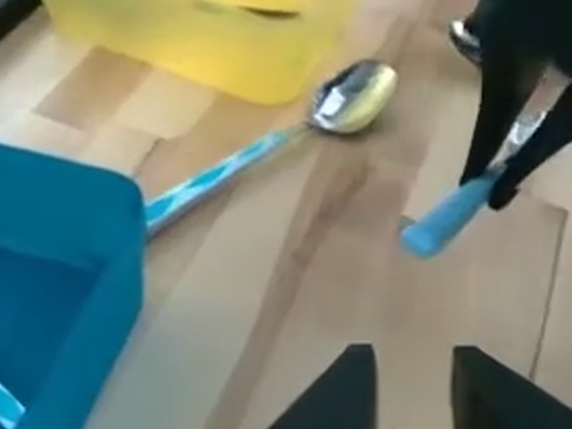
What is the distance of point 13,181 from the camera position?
0.300 metres

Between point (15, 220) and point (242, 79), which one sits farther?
point (242, 79)

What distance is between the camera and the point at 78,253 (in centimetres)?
32.1

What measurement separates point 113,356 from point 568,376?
8.20 inches

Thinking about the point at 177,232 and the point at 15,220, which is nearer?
the point at 15,220

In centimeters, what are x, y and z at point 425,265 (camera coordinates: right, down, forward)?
(7.2, 2.7, 33.8)

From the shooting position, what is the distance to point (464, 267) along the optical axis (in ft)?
1.107

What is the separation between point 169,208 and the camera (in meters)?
0.341

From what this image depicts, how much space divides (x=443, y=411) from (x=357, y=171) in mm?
147

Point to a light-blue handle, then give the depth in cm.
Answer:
(441, 222), 26.4 cm

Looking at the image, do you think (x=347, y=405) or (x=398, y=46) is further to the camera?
(x=398, y=46)

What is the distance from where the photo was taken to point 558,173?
15.03 inches

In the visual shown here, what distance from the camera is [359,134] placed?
15.59 inches

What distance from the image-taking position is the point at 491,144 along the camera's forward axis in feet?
0.924

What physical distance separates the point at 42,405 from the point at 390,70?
0.884 feet

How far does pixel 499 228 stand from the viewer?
354mm

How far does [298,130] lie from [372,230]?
80 mm

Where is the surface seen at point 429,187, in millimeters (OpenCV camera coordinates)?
(82, -15, 371)
